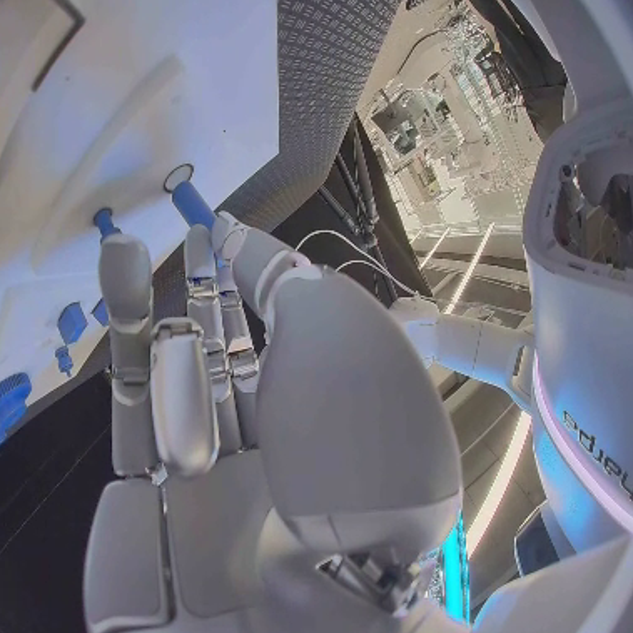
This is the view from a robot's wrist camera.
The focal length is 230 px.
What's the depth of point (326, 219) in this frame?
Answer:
Approx. 653mm.
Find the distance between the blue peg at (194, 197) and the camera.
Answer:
Approx. 118mm.
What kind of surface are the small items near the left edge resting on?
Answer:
A smooth, pale white surface
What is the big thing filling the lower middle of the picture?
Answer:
A robotic hand
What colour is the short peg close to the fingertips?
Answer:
Blue
